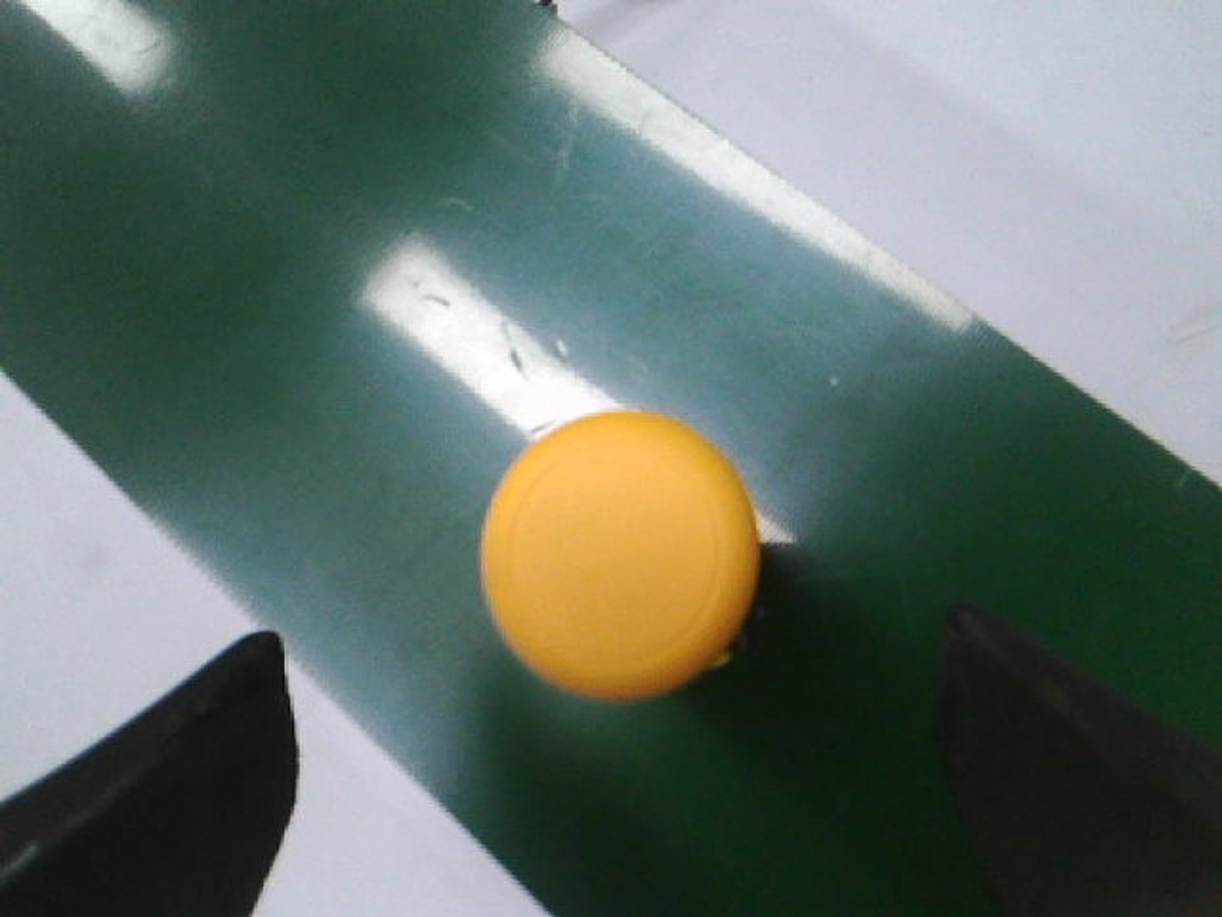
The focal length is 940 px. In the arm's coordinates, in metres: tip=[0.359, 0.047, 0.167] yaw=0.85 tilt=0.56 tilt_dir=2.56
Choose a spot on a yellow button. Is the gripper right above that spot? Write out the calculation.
Yellow button: at (621, 551)
Going straight down, the gripper lands at: (632, 692)
Error right in the image ≈ -0.001 m
Error up in the image ≈ 0.018 m
Image right, in the arm's axes = (cos(yaw), sin(yaw)) = (cos(0.85), sin(0.85)) = (0.660, 0.751)
Image up, in the arm's axes = (-sin(yaw), cos(yaw)) = (-0.751, 0.660)
Move = error right × image right + error up × image up = -0.001 × (0.660, 0.751) + 0.018 × (-0.751, 0.660) = (-0.014, 0.011) m
Goal = tip + move = (0.359, 0.047) + (-0.014, 0.011) = (0.345, 0.058) m
Distance to move = √((-0.014)² + 0.011²) = 0.018 m
Lined up (within 0.02 m)? 0.018 < 0.02, so yes
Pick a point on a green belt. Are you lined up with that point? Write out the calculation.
Green belt: at (231, 287)
Going straight down, the gripper lands at: (632, 692)
Error right in the image ≈ -0.098 m
Error up in the image ≈ 0.089 m
Image right, in the arm's axes = (cos(yaw), sin(yaw)) = (cos(0.85), sin(0.85)) = (0.660, 0.751)
Image up, in the arm's axes = (-sin(yaw), cos(yaw)) = (-0.751, 0.660)
Move = error right × image right + error up × image up = -0.098 × (0.660, 0.751) + 0.089 × (-0.751, 0.660) = (-0.132, -0.015) m
Goal = tip + move = (0.359, 0.047) + (-0.132, -0.015) = (0.227, 0.032) m
Distance to move = √((-0.132)² + (-0.015)²) = 0.133 m
Lined up (within 0.02 m)? 0.133 ≥ 0.02, so no
